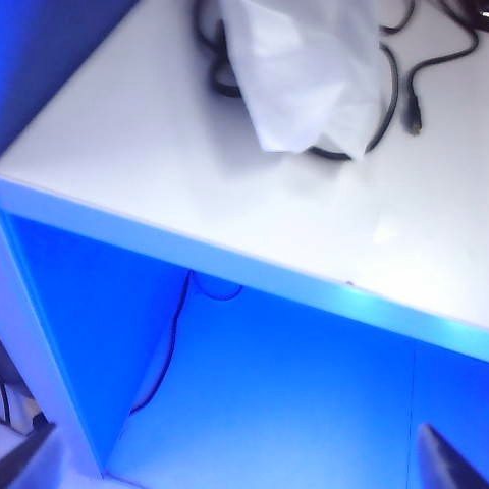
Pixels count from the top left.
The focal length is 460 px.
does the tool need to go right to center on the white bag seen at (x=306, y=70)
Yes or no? Yes
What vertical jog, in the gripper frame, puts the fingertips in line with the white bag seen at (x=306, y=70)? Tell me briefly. A correction of 0.042 m up.
